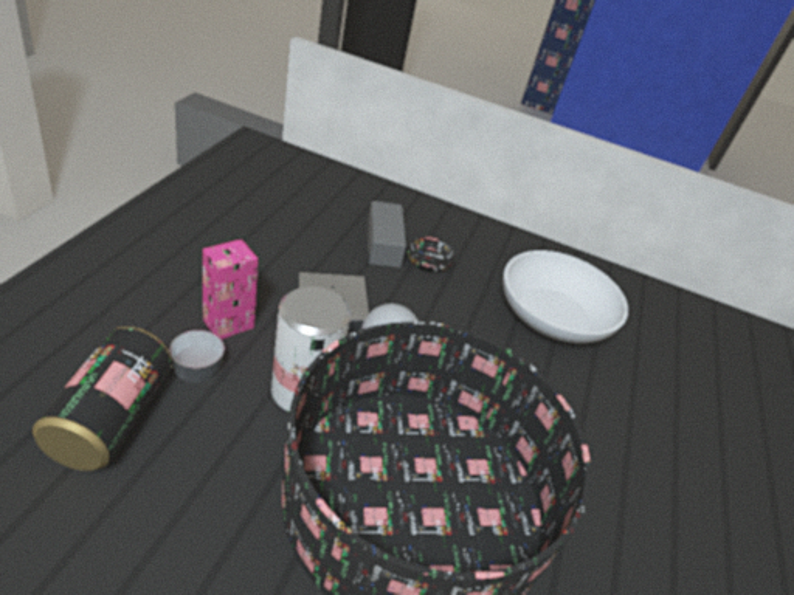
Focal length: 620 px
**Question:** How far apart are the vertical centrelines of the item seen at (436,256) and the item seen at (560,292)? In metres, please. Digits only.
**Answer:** 0.19

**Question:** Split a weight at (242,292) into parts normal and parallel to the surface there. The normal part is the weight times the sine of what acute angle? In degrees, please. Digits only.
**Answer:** 0

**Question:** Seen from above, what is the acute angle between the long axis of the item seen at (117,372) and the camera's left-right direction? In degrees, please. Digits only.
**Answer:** 79

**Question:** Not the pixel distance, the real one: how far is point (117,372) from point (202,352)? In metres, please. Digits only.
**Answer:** 0.12

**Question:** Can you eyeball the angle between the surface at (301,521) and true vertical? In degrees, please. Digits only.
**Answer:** 1

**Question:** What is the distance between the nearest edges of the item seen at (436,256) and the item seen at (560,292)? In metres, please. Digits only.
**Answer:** 0.07

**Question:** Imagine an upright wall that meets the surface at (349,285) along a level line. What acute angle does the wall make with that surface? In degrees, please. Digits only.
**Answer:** 90

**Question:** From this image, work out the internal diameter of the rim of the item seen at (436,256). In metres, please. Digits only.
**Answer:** 0.06

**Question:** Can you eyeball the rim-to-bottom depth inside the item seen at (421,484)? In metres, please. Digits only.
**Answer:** 0.10

